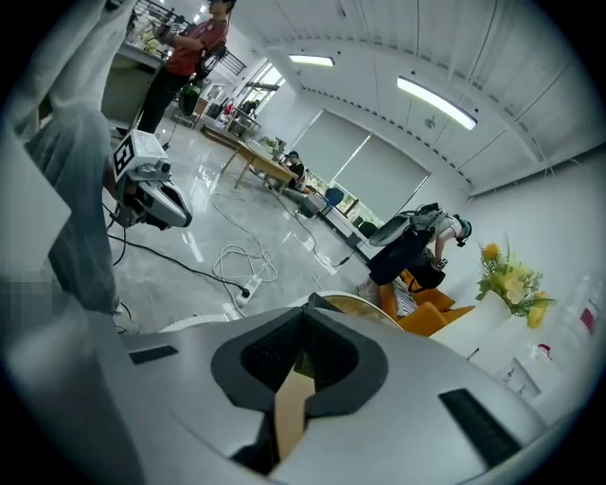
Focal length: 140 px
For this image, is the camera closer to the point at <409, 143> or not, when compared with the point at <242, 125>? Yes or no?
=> Yes
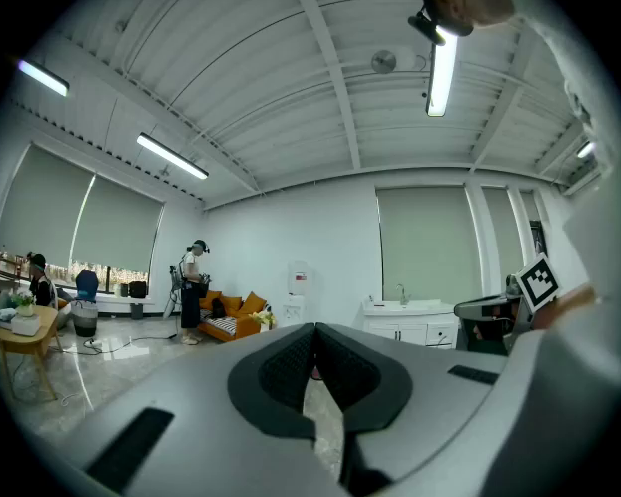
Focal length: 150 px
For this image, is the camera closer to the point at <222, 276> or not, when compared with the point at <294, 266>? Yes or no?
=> No
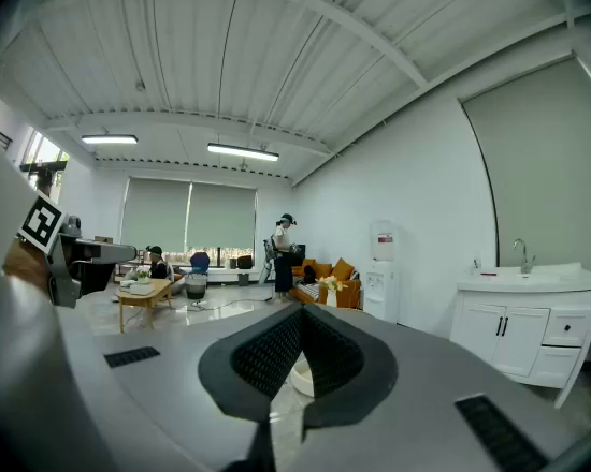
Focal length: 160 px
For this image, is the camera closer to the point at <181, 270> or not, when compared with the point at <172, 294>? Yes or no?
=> No
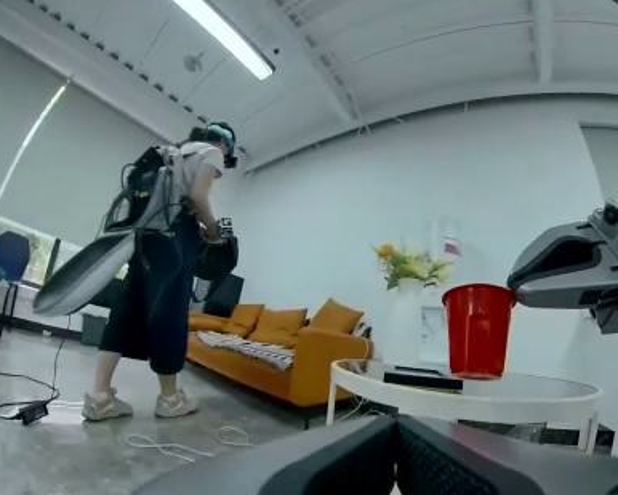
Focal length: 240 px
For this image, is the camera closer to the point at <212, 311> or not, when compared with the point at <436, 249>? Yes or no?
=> No
